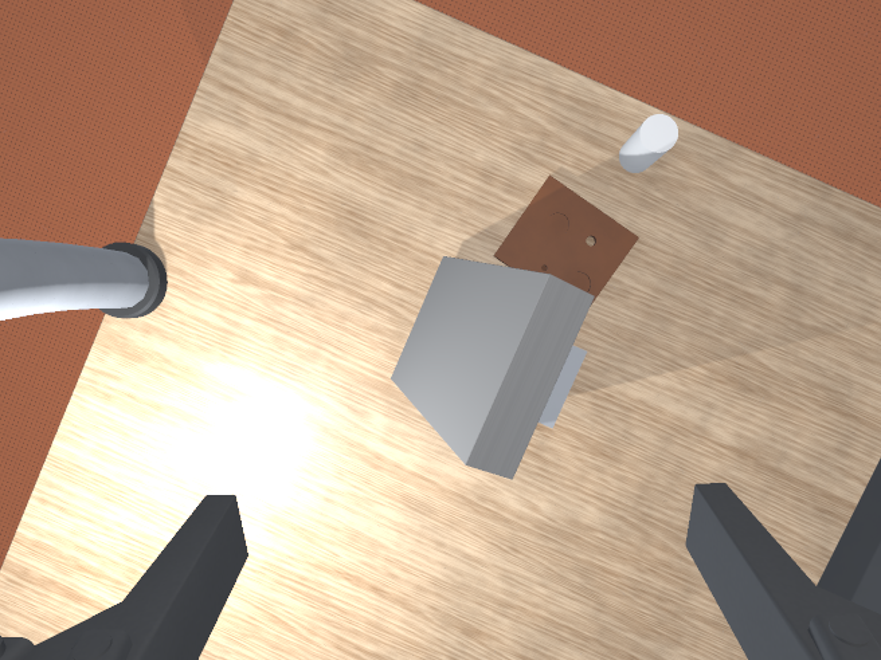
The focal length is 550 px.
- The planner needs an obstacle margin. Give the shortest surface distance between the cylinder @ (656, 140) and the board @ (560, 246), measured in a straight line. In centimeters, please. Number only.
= 5.7
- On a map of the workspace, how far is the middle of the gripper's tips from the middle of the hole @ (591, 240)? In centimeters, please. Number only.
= 19.2
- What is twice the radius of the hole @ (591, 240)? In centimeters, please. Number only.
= 1.2
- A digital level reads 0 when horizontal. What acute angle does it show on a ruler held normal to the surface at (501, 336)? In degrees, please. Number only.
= 23
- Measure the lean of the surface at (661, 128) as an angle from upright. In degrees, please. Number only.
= 90
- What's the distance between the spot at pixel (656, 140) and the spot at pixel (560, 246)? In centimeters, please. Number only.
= 14.8
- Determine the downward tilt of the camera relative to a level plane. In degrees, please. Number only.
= 87
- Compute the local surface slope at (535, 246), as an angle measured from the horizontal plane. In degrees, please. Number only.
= 0
